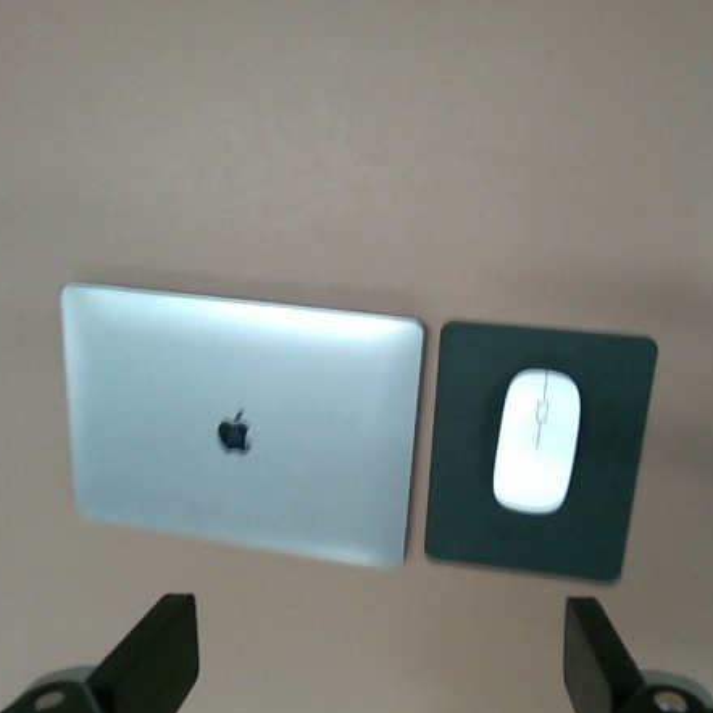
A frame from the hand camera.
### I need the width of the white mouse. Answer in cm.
About 5.9 centimeters

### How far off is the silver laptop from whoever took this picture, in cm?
About 51.7 centimeters

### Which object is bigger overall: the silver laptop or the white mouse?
The silver laptop

